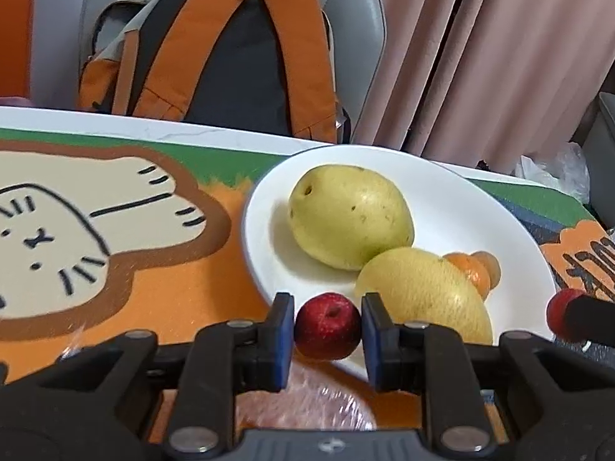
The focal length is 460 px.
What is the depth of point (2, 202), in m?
0.258
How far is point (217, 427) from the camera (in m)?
0.064
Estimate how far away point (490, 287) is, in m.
0.296
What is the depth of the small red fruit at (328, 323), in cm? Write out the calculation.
Real size ≈ 2.0 cm
Edge pixels: (328, 293), (328, 360)
Size in the image = 360 - 293 = 67 px
Distance from the camera = focal length · real size / size in the image = 460 · 2.0 / 67 = 13.7 cm
